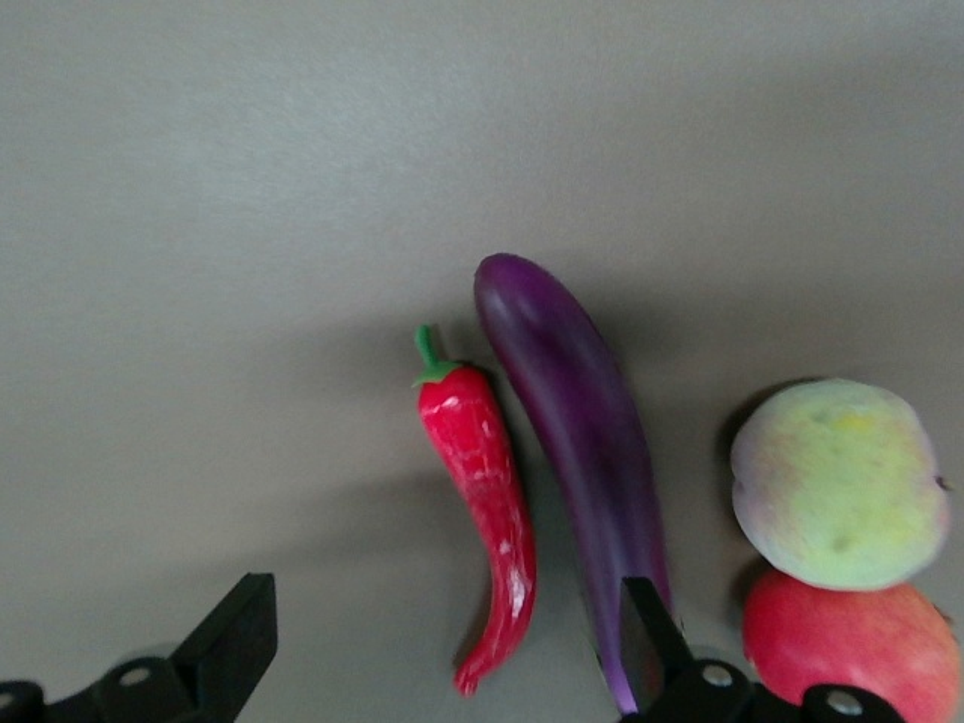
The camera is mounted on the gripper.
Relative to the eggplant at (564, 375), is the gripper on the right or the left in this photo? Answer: left
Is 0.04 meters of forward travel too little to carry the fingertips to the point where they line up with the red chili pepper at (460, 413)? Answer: yes
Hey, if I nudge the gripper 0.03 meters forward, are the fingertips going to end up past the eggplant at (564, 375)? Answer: no
